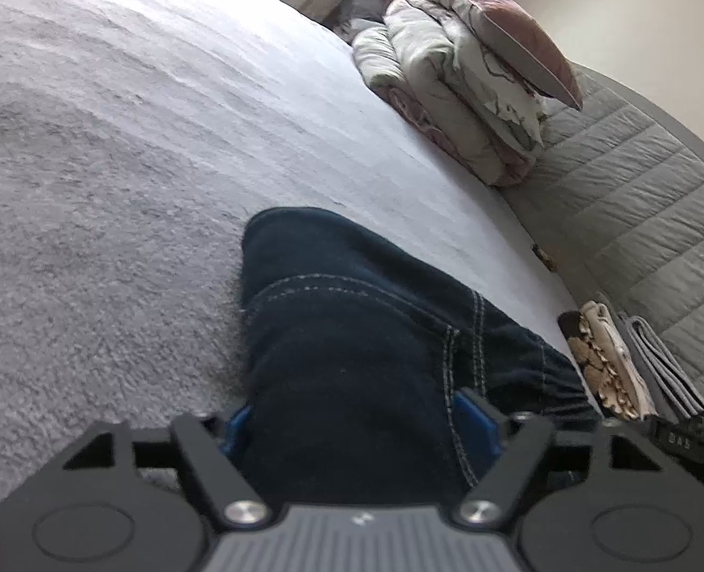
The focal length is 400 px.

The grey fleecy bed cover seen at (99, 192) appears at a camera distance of 153 mm.
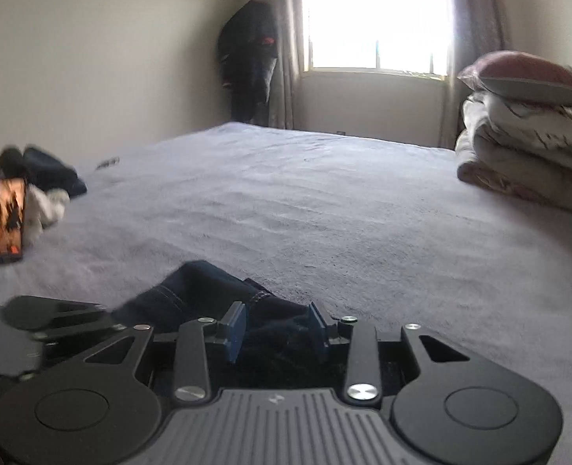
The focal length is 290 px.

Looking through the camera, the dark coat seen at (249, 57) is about 2096 mm away.
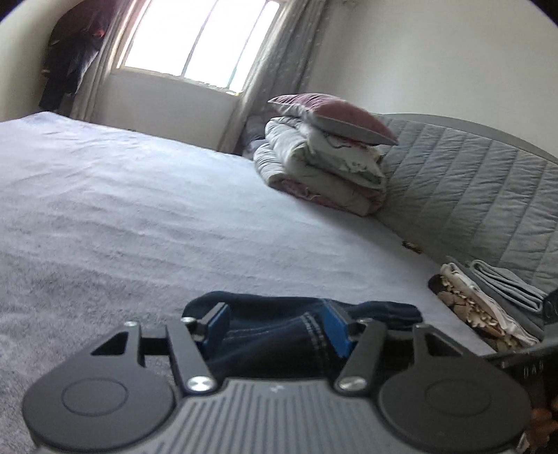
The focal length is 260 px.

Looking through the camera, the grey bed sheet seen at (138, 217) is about 379 mm away.
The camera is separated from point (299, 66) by 2075 mm.
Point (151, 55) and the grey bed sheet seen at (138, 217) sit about 2439 mm from each other.
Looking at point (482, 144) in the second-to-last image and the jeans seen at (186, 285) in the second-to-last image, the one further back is point (482, 144) in the second-to-last image.
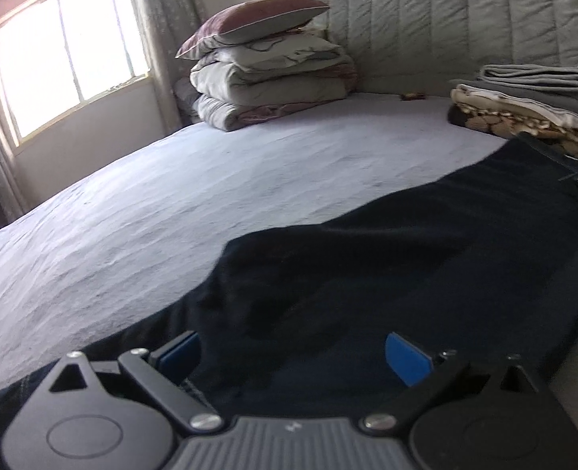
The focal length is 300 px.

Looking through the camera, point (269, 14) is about 735 mm away.
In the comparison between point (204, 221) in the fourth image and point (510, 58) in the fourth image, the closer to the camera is point (204, 221) in the fourth image.
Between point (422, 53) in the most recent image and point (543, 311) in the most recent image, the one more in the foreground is point (543, 311) in the most recent image.
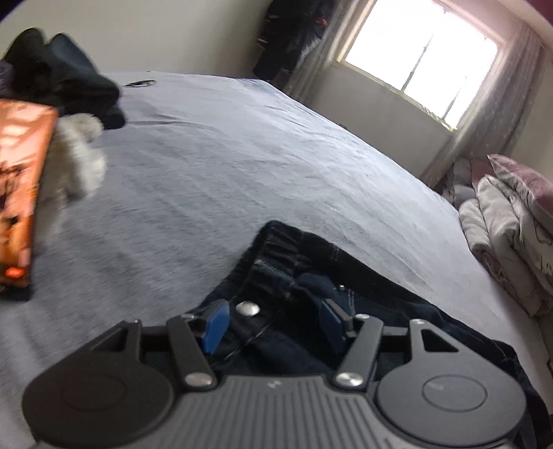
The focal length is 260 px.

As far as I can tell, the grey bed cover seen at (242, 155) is 457 mm from the camera.
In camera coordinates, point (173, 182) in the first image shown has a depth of 194 mm.
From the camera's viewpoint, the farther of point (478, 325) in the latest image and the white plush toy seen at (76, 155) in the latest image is point (478, 325) in the latest image.
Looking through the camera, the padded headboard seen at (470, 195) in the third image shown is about 777 mm away.
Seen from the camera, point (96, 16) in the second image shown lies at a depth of 1178 mm.
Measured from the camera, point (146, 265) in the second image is 353 mm away.
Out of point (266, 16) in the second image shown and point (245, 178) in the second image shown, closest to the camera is point (245, 178) in the second image shown.
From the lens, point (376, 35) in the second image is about 2058 mm away.
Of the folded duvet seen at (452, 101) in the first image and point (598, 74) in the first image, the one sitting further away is point (598, 74) in the first image.
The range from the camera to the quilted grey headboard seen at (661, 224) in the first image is 785 mm.
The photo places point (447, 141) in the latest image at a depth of 1822 mm.
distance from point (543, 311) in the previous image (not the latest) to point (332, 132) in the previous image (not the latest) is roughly 534 mm
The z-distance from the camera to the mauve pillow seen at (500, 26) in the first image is 704 mm.
